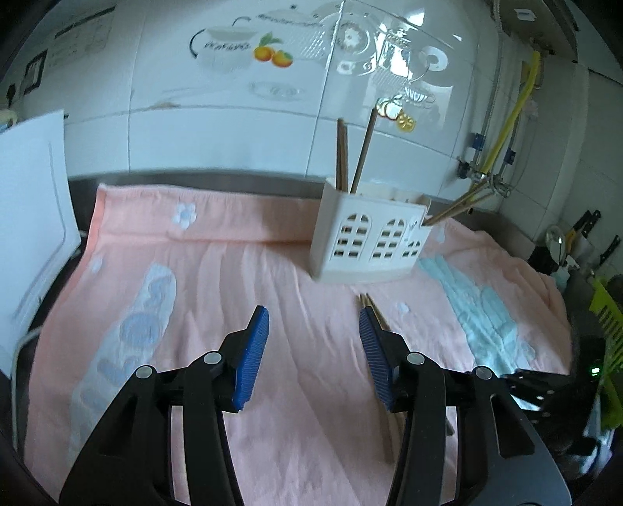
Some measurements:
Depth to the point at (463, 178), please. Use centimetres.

~49.1 centimetres

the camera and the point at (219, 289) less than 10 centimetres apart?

Nope

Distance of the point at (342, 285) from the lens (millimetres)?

~360 millimetres

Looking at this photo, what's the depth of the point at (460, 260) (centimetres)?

~51.3 centimetres

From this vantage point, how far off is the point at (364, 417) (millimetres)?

~192 millimetres

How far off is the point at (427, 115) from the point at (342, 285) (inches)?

~15.0 inches

